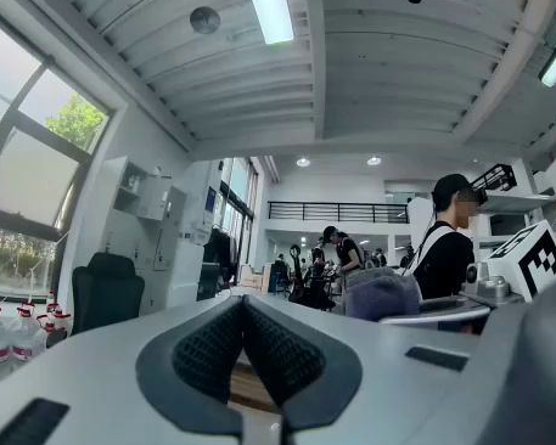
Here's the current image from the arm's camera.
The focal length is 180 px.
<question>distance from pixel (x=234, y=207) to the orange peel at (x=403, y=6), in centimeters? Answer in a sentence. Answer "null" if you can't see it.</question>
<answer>null</answer>
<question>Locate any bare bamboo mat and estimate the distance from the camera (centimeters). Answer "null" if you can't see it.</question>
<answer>null</answer>
<question>Give the pixel coordinates of a chair. Answer "null" if you can't see it.</question>
<answer>(x=105, y=291)</answer>
